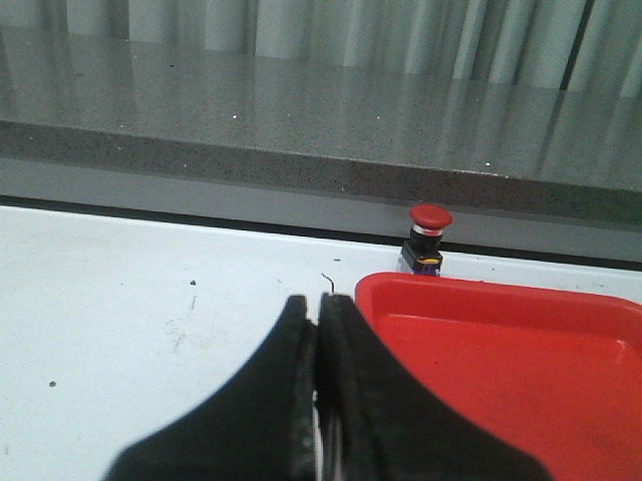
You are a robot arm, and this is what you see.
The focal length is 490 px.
Query: Please identify which of pixel x=28, y=170 and the red button at x=428, y=237 is nearest the camera.
Result: the red button at x=428, y=237
Query: is pixel x=435, y=68 nearer to camera compared to pixel x=296, y=333
Write 1 for yes and 0 for no.
Result: 0
Query: how far between the red button at x=428, y=237 and pixel x=3, y=407
Result: approximately 13.5 inches
Query: Checking: how far is pixel x=552, y=221 from my camera right now?
Result: approximately 21.0 inches
Query: I want to know how far pixel x=3, y=407 is from the camera.
Result: approximately 12.0 inches
Query: Determine the distance from pixel x=296, y=333 to pixel x=552, y=221.
Result: approximately 19.8 inches
Query: Which one's further back, pixel x=347, y=186 or pixel x=157, y=323?
Result: pixel x=347, y=186
